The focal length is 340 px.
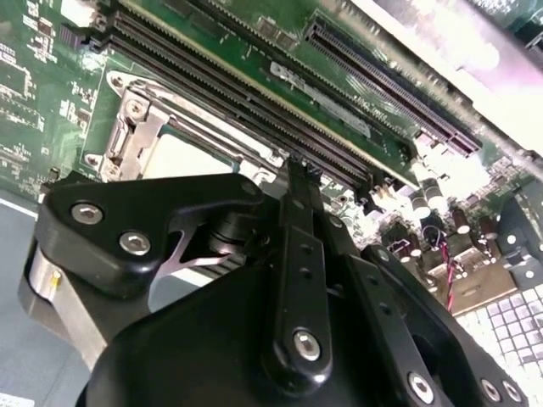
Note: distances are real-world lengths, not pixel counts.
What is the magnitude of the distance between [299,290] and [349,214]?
0.407 feet

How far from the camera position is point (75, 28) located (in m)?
0.122

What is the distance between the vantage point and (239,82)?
14.3 cm

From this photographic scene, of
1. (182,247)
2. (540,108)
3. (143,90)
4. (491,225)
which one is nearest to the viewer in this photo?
(540,108)

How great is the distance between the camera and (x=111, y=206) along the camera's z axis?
78 millimetres

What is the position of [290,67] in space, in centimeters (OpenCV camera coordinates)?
(0.8, -5.2, 13.1)

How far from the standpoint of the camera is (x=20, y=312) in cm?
18.2

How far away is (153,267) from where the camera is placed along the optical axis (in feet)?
0.231

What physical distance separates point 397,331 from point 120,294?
61 mm

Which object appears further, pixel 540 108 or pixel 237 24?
pixel 237 24

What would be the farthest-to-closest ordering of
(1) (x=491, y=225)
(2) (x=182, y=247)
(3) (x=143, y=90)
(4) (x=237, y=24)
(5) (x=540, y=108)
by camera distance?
(1) (x=491, y=225), (3) (x=143, y=90), (4) (x=237, y=24), (2) (x=182, y=247), (5) (x=540, y=108)

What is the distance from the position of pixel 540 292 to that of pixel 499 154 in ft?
0.222

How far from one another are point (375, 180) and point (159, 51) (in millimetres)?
112

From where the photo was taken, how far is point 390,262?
11.5cm

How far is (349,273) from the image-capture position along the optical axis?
0.302ft

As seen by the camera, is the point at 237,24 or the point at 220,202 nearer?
the point at 220,202

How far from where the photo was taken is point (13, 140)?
183mm

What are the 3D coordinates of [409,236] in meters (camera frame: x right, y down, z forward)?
(0.079, 0.020, 0.192)

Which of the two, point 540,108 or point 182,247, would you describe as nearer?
point 540,108

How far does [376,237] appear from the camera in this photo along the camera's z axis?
0.203 metres

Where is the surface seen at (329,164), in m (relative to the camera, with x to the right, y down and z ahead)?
(0.029, -0.018, 0.165)

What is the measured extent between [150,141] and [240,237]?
84 mm

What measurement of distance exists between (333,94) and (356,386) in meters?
0.108
